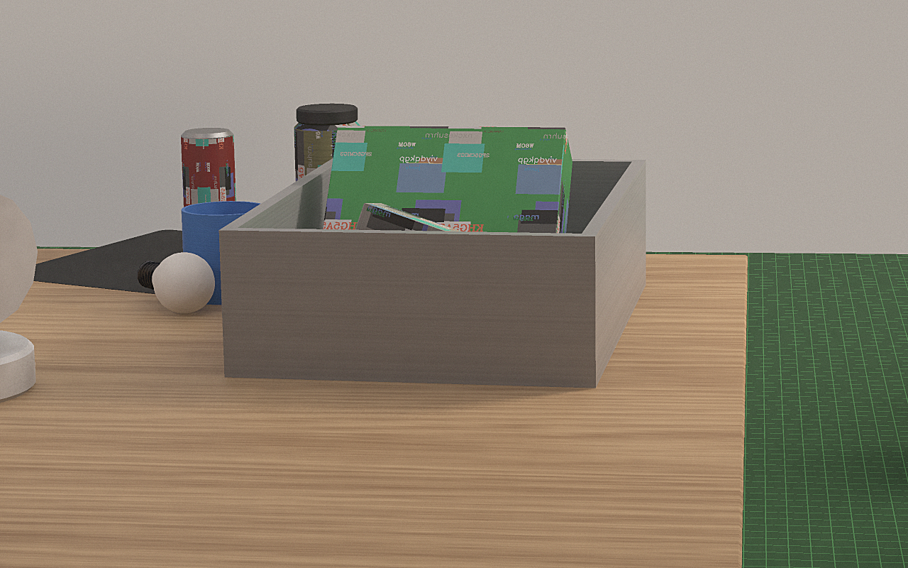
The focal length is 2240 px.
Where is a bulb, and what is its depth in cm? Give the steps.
Position in the image: (179, 281)
Endpoints: (170, 255), (185, 312)
Size in pixels = √((185 - 170)² + (312 - 255)²) = 59 px
Actual size ≈ 5.3 cm
Depth = focal length · actual size / size in pixels = 2240 · 5.3 / 59 = 201.2 cm
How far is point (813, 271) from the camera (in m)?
6.335
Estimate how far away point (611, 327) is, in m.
1.852
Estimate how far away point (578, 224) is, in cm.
212.1
